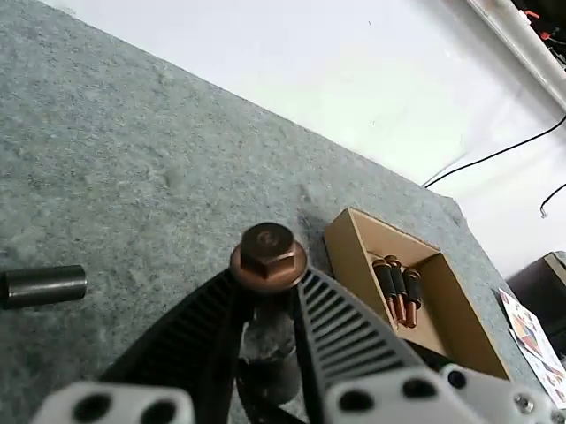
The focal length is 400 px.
Question: What's farther from the viewpoint: the bolt near column 270, row 252 or the surface at column 301, row 182?
Answer: The surface at column 301, row 182.

Question: Quick one: how much further out is the surface at column 402, row 181 than the surface at column 36, row 348? Report lengths in cm.
Answer: 40.7 cm.

Question: Depth estimate for the surface at column 542, row 380, please. Report lengths in cm.
Answer: 47.1 cm.

